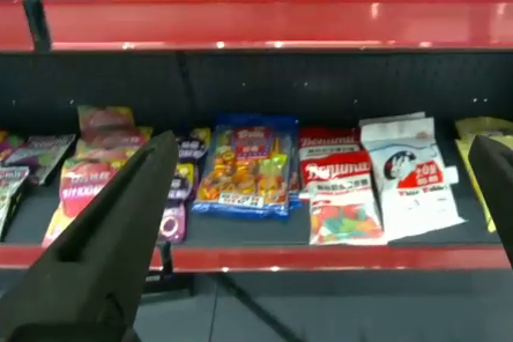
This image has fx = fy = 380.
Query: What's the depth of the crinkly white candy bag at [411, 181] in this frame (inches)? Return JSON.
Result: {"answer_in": 25.1}
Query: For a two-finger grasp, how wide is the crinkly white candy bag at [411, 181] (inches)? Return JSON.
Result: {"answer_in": 4.8}
